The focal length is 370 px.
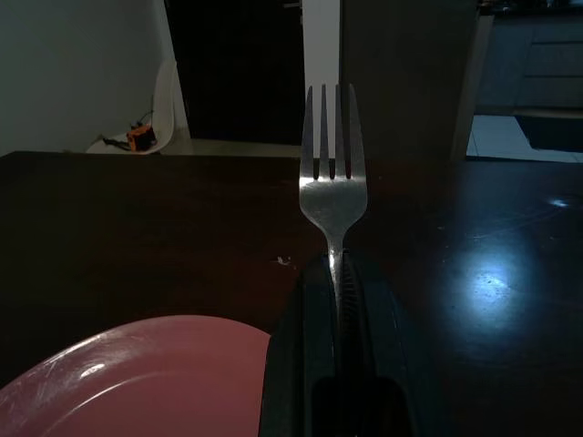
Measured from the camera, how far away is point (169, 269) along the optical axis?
13.73 inches

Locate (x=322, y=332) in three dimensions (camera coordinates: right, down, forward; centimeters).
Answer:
(0.6, 2.4, 7.5)

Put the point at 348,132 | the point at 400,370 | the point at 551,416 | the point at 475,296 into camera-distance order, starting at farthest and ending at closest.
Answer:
the point at 475,296, the point at 551,416, the point at 348,132, the point at 400,370

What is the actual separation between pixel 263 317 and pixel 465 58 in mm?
1163

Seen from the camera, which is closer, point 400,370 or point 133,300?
point 400,370

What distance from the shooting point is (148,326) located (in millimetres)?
251

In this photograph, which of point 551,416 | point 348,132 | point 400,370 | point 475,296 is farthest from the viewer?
point 475,296

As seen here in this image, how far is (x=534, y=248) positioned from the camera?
33.7 cm

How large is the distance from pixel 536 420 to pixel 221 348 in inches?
7.48

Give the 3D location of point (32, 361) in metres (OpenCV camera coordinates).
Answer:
(-0.192, 0.109, 0.268)

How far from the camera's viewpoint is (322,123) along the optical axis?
0.15m

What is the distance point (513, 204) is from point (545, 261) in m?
0.10

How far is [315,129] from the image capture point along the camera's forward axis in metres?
0.16

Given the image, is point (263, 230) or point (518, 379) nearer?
point (518, 379)

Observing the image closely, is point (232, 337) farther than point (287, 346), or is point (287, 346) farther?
point (232, 337)

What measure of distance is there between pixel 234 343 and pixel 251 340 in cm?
1.2

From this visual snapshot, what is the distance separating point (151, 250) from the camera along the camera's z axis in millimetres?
380

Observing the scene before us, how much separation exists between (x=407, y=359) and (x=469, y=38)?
1.28 m

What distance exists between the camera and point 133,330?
25.0cm

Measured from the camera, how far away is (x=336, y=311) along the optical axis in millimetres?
90

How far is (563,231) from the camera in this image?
1.159 feet

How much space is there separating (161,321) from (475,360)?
214 mm

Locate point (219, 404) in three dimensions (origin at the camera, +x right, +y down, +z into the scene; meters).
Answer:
(-0.044, 0.113, 0.216)
